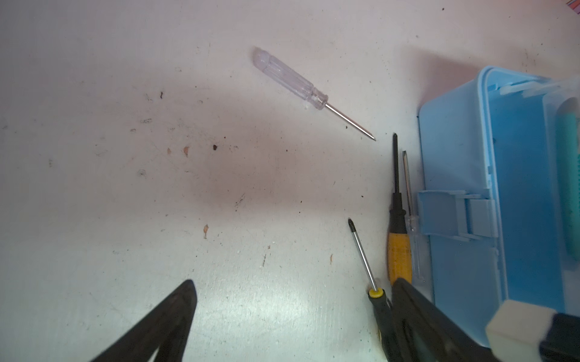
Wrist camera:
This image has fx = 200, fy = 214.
Would a sideways shift to the camera's left take the gripper toward or away from the yellow-handled screwdriver located at x=399, y=265? -> away from
In a top-to-bottom list of what's in the photo, would the yellow-handled screwdriver located at x=399, y=265 be placed after the thin screwdriver located at x=266, y=62? -> yes
Should a hand pushing the yellow-handled screwdriver located at x=399, y=265 toward the gripper rest on its left side, camera's view? -> no
